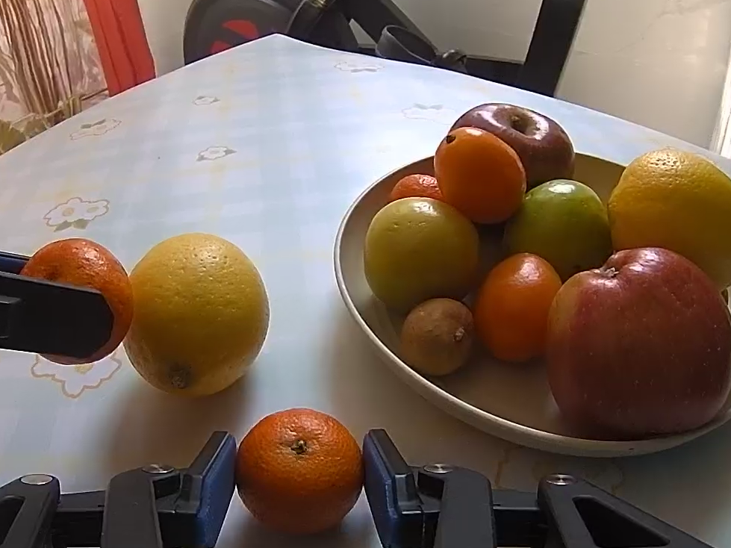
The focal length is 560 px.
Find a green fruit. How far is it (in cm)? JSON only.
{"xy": [422, 248], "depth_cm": 20.3}
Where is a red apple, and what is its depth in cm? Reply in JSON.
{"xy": [642, 332], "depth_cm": 13.9}
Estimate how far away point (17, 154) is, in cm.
43.2
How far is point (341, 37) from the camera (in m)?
0.92
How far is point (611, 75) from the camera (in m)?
0.89
